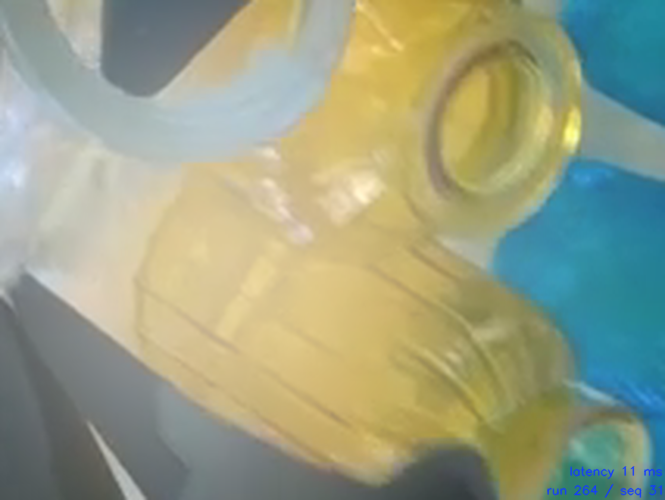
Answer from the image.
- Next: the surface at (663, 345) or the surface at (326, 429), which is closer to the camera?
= surface at (326, 429)
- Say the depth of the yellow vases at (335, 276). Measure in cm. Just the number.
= 16.9
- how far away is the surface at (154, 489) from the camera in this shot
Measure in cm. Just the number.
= 11.9
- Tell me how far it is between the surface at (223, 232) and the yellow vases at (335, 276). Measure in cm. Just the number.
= 2.0
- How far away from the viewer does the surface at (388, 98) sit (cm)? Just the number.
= 16.4
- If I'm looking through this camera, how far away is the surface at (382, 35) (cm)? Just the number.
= 16.3
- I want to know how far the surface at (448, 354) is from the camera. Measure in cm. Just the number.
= 17.2
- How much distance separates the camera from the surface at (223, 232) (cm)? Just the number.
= 16.9
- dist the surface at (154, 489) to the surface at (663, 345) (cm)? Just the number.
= 18.8
